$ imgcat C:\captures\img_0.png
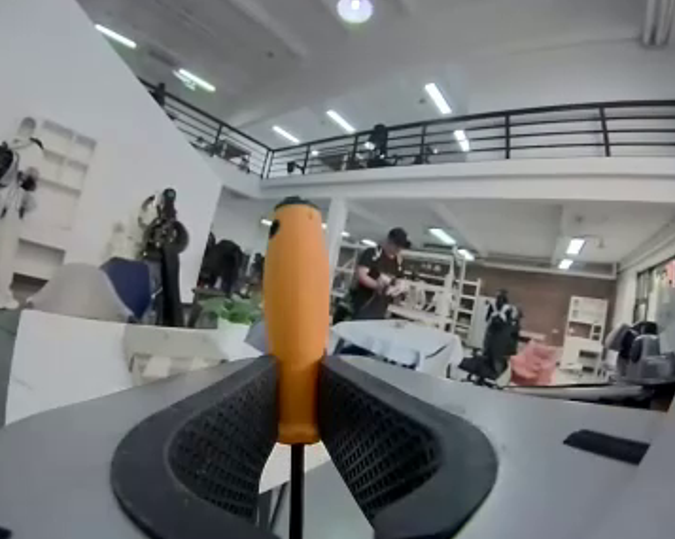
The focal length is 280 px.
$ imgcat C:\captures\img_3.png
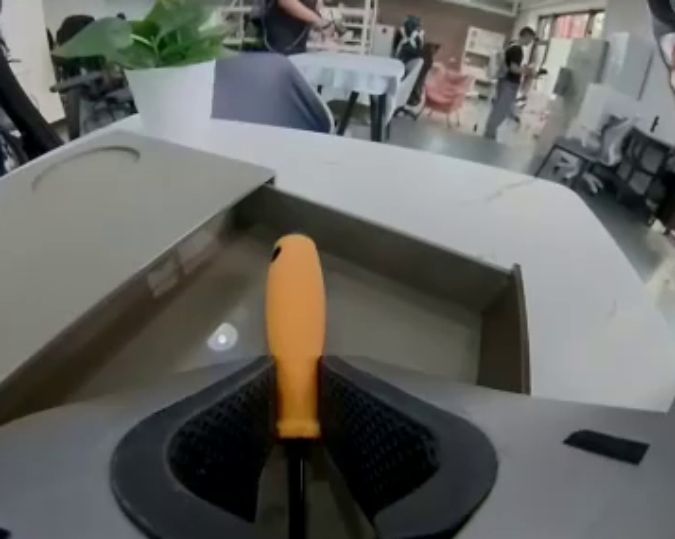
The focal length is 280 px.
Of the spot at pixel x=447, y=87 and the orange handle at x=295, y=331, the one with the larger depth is the spot at pixel x=447, y=87.
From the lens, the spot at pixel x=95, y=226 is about 0.11 metres away.
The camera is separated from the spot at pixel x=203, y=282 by 0.15 metres.
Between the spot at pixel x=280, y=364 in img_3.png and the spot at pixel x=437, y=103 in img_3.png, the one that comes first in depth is the spot at pixel x=280, y=364 in img_3.png.
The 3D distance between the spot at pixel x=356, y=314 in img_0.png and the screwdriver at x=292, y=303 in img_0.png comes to 2.54 metres.
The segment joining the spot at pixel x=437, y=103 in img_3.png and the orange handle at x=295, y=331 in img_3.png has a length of 4.67 metres.
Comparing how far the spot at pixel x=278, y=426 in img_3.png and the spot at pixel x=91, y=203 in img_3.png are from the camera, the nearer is the spot at pixel x=278, y=426 in img_3.png.
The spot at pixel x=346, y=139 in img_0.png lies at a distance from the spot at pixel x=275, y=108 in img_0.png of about 2.51 metres.
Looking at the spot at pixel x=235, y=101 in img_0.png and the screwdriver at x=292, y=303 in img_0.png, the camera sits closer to the screwdriver at x=292, y=303 in img_0.png.
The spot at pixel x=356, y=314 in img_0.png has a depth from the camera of 2.61 metres.
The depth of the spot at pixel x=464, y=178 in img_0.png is 3.45 metres.
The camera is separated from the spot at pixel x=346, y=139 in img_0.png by 5.12 metres.
